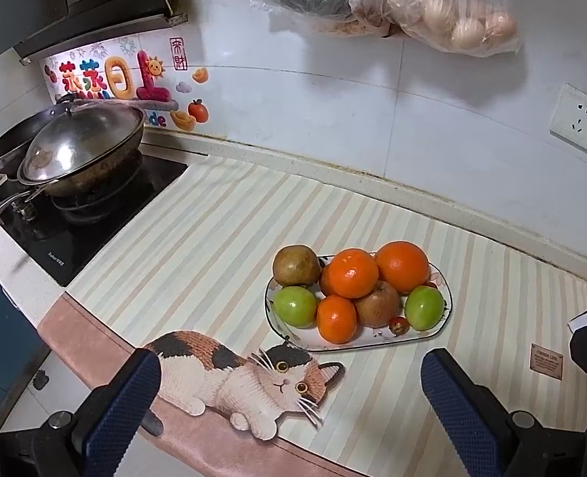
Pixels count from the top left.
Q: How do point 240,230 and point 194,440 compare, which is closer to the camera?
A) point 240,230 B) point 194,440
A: B
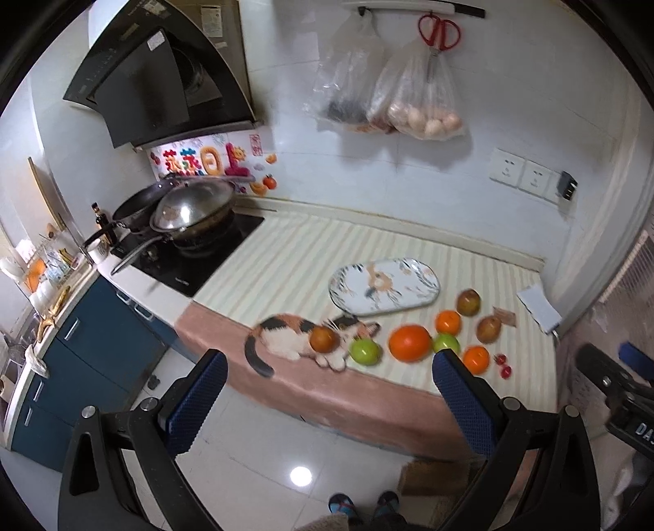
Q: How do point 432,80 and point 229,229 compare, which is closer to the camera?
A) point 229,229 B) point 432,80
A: B
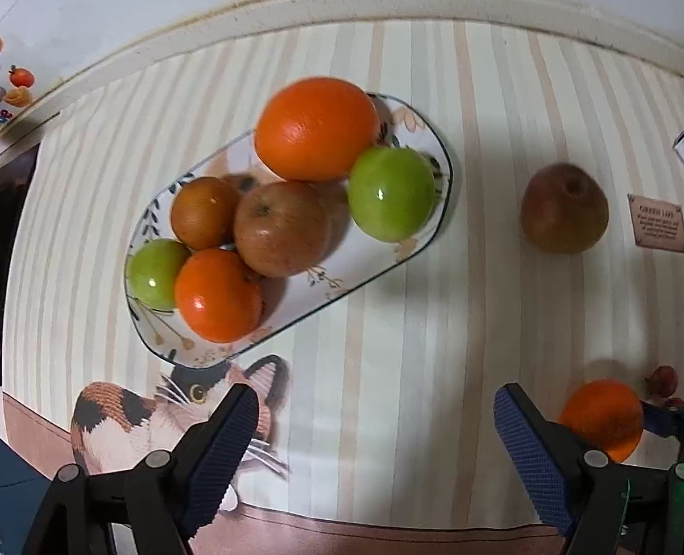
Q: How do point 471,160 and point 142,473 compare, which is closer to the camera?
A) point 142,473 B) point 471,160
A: A
